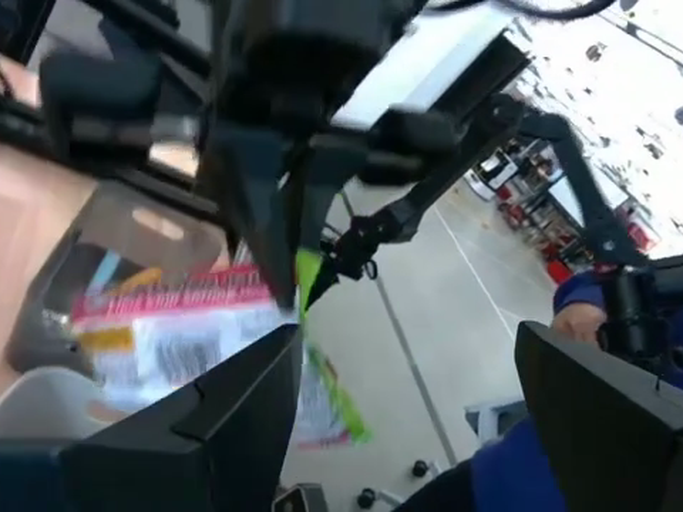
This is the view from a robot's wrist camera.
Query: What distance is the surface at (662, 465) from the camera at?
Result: approx. 58 mm
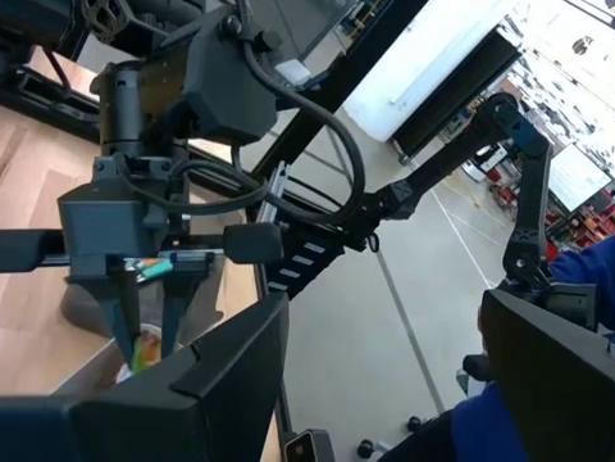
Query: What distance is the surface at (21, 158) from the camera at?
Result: approx. 503 mm
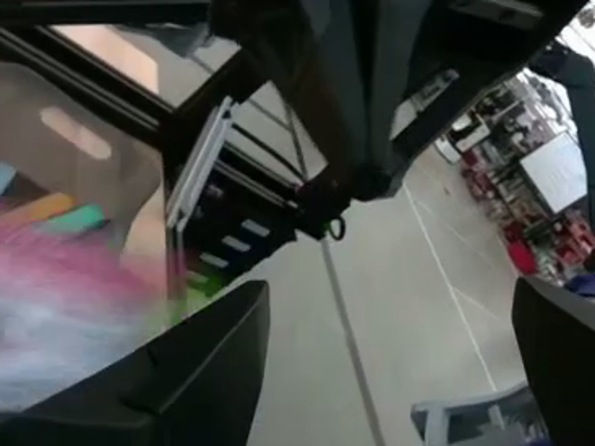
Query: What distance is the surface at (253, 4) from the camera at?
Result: approx. 156 mm
